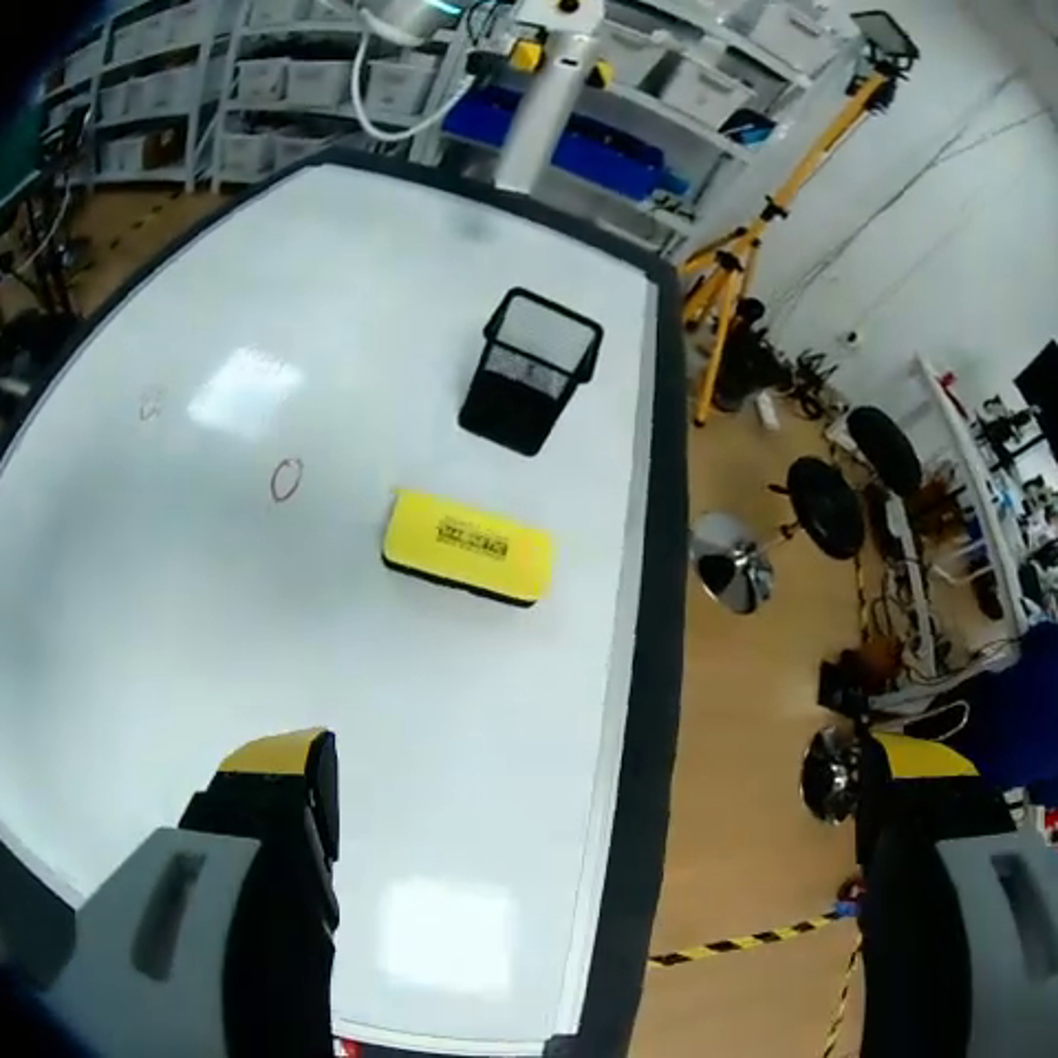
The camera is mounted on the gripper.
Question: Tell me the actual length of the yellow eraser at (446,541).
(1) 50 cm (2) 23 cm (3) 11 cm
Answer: 3

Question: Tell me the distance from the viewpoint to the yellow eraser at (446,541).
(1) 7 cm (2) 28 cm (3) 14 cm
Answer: 2

